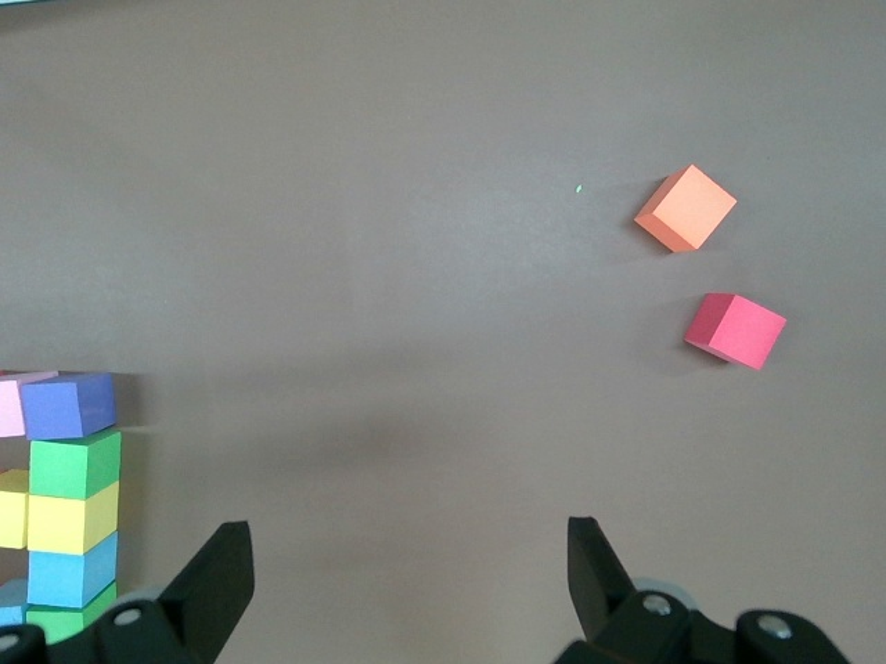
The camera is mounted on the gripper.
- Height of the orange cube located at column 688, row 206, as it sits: 5.9 cm
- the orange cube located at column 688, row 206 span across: 6.9 cm
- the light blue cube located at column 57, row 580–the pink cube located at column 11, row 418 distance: 18.1 cm
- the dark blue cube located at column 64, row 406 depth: 55.0 cm
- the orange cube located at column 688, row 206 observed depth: 53.4 cm
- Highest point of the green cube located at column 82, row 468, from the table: 7.1 cm
